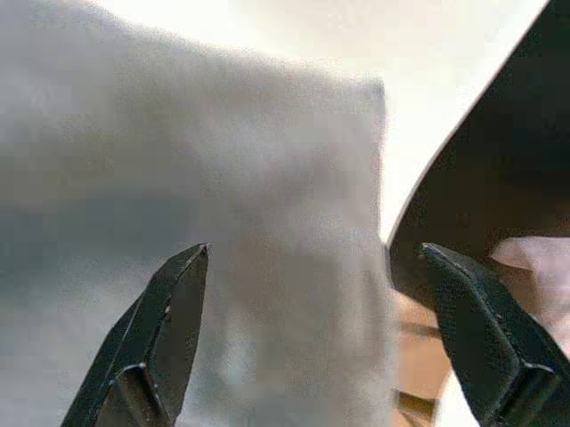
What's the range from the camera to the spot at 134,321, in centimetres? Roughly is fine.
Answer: 8 centimetres
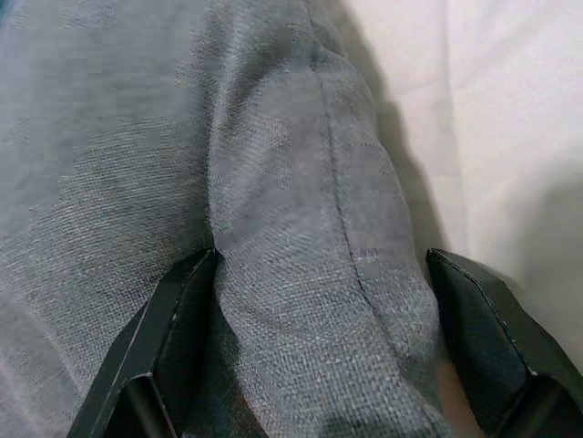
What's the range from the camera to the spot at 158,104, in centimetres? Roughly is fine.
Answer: 10 centimetres
